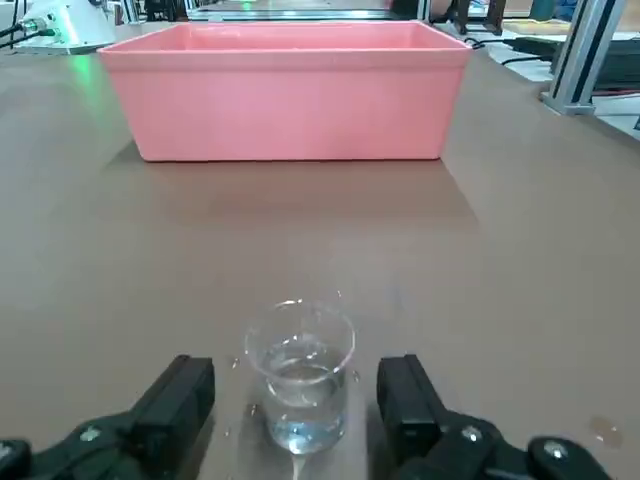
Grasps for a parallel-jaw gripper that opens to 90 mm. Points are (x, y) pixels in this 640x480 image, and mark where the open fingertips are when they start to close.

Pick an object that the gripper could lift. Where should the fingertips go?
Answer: [[232, 454], [374, 370]]

